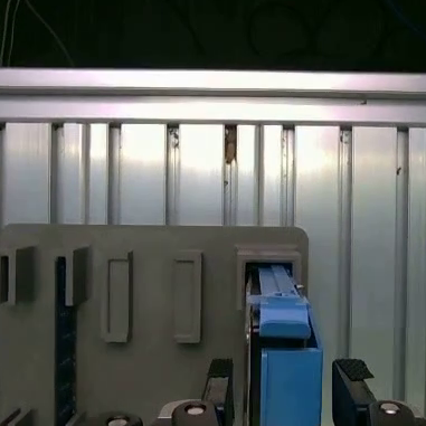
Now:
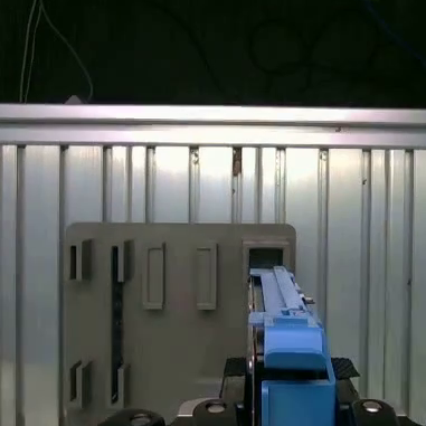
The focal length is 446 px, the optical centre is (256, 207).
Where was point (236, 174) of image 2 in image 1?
[229, 162]
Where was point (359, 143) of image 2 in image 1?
[393, 120]
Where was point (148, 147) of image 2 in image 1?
[111, 124]
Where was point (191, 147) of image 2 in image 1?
[169, 124]
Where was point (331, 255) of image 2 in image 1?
[355, 269]
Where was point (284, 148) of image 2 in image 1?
[293, 126]
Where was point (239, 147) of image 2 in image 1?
[233, 124]
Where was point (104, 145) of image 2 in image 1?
[53, 123]
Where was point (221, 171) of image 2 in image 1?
[210, 158]
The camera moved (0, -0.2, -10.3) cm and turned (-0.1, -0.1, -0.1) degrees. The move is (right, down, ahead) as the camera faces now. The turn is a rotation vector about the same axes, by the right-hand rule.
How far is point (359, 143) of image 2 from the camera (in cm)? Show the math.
Match in image 1: (393, 120)
Lens distortion: small
Without the rotation = (393, 120) rotated by (0.1, 0.1, 0.1) degrees = (394, 119)
Disparity in x = 394 - 359 = 35 px
Pixels from centre = 394 - 256 = 138 px
Depth = (focal length * move right - pixels from centre * move ahead) / disparity = (446 * 0 - 138 * (-10.3)) / 35 = (0 - (-1421.4)) / 35 = 1421.4 / 35 = 40.6 cm
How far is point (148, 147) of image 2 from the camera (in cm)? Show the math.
Match in image 1: (111, 124)
Lens distortion: small
Without the rotation = (111, 124) rotated by (0.1, 0.1, 0.1) degrees = (112, 123)
Disparity in x = 112 - 148 = -36 px
Pixels from centre = 112 - 256 = -144 px
Depth = (focal length * move right - pixels from centre * move ahead) / disparity = (446 * 0 - (-144) * (-10.3)) / (-36) = (0 - 1483.2) / (-36) = -1483.2 / (-36) = 41.2 cm
